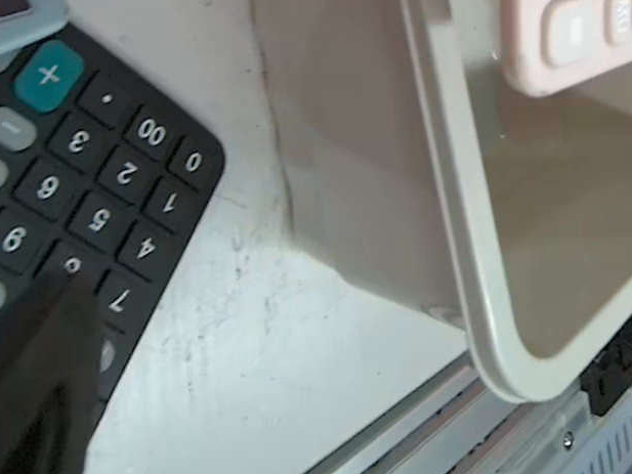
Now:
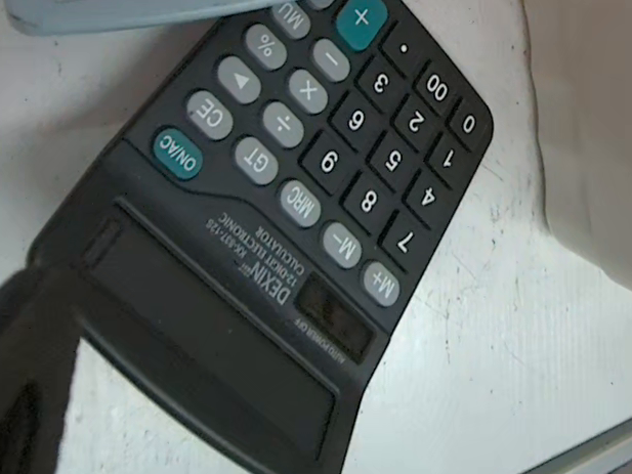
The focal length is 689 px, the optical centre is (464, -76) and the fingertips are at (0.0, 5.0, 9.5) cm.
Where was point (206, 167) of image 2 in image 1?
out of view
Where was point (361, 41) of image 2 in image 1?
[50, 101]
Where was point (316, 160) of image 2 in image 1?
out of view
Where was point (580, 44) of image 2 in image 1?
[304, 68]
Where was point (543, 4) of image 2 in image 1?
[272, 27]
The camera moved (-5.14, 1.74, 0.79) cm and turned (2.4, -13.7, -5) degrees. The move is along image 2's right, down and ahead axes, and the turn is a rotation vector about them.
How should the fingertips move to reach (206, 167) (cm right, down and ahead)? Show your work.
In image 1: out of view, so can't triangulate
Depth ≈ 22.1 cm
Right of the camera ≈ -8.3 cm
Down from the camera ≈ 7.3 cm
Offset = (right, down, depth) - fingertips = (-8.3, 7.3, 22.1) - (0.0, 5.0, 9.5) = (-8.3, 2.3, 12.6) cm
Between the fingers? no
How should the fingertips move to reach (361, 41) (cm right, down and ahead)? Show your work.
In image 1: (50, 101)
Lens distortion: small
Corrected for the turn = (50, 101) rotated by (-2.4, 13.7, 5) degrees = (233, 85)
Shift in x = 233 - 361 = -128 px
Pixels from centre = 233 - 464 = -231 px
Depth = (focal length · move right - pixels from centre · move ahead) / shift = (689 · (-5.14) - (-231) · 0.79) / (-128) = (-3541.46 - (-182.49)) / (-128) = -3358.97 / (-128) = 26.2 cm
Right of the camera ≈ -3.9 cm
Down from the camera ≈ 4.2 cm
Offset = (right, down, depth) - fingertips = (-3.9, 4.2, 26.2) - (0.0, 5.0, 9.5) = (-3.9, -0.8, 16.7) cm
Between the fingers? no
